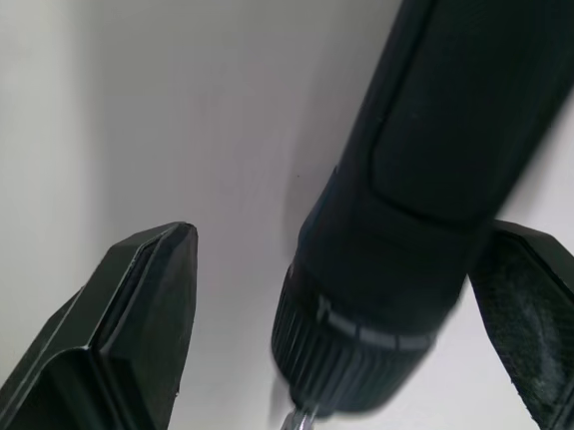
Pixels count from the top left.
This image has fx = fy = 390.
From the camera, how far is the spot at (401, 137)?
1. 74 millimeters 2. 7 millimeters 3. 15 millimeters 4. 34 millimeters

1

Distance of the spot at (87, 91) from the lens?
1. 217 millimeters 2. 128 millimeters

2

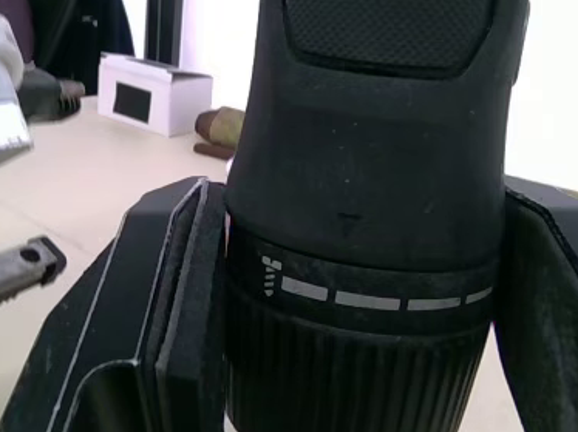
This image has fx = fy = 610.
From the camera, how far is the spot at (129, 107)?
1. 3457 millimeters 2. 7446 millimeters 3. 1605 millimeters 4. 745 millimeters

4

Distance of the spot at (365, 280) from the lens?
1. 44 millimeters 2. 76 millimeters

2

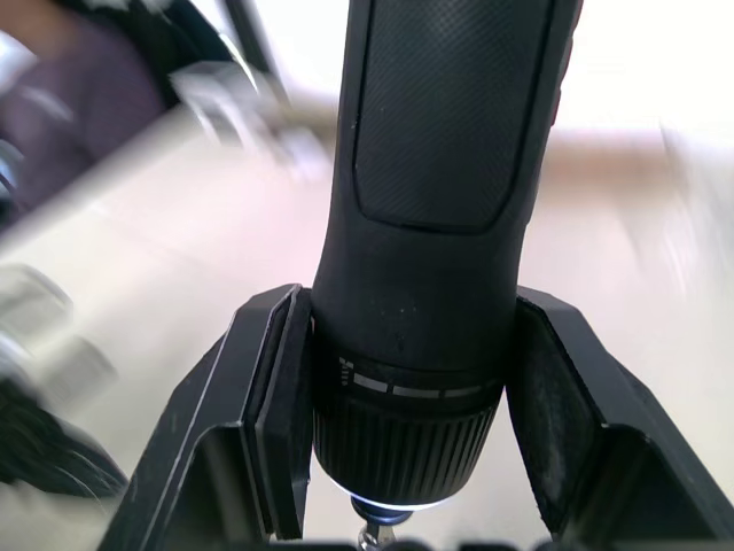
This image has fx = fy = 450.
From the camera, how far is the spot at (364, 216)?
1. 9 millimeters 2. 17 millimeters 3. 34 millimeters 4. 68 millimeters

4

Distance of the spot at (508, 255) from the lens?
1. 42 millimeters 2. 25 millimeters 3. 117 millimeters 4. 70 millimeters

4

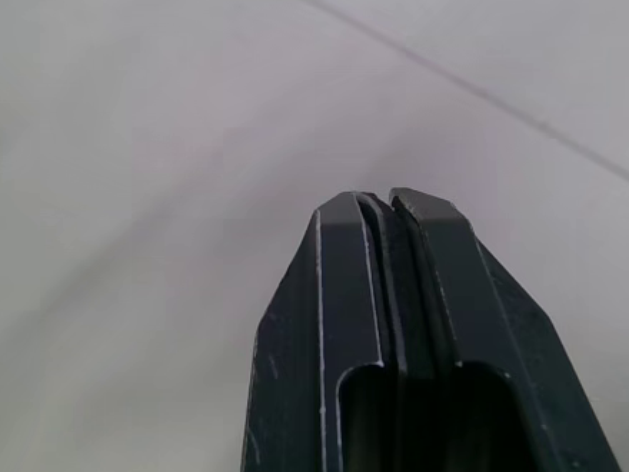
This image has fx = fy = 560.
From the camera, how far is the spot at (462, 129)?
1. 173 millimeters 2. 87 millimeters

1

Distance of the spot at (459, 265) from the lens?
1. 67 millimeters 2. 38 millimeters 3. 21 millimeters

1

